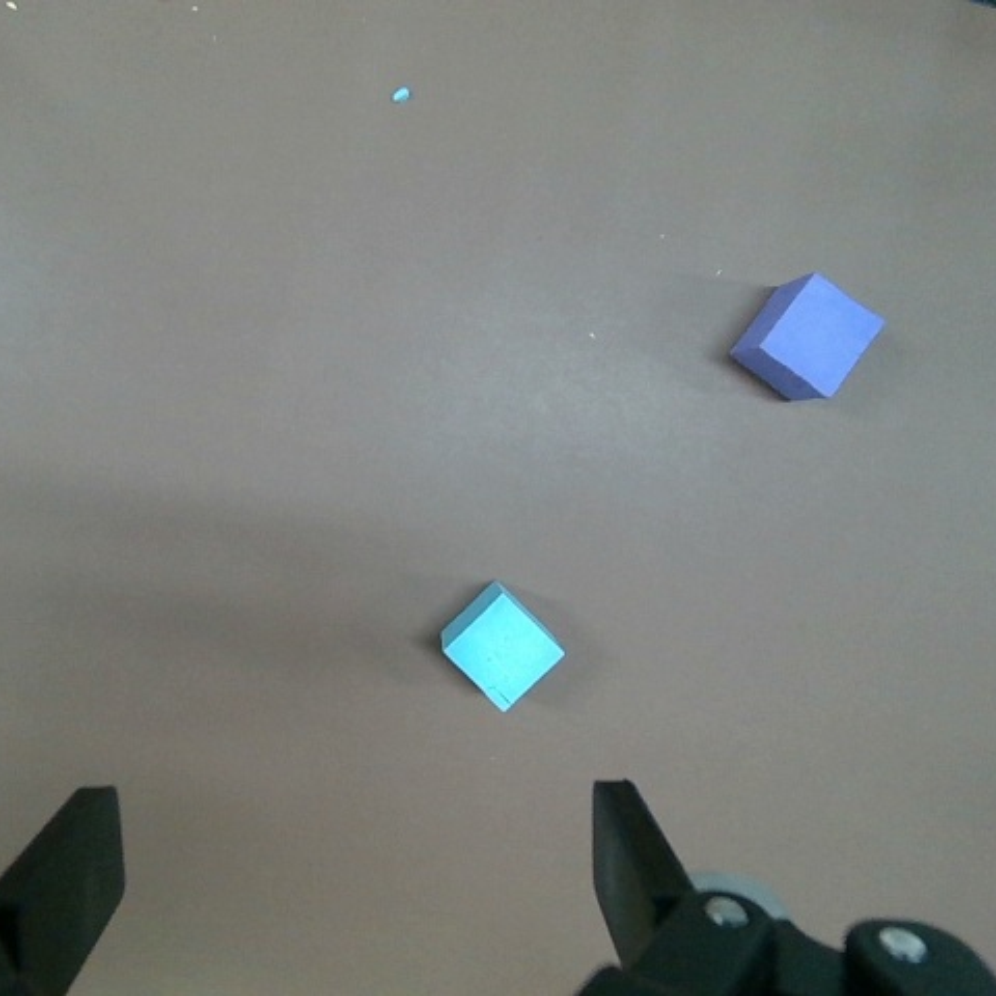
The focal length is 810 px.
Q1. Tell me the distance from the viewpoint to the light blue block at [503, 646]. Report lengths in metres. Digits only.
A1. 0.554

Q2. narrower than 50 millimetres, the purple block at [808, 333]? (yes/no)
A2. no

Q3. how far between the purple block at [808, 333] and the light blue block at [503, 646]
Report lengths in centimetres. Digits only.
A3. 29.2

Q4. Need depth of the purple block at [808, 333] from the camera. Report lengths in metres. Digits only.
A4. 0.528

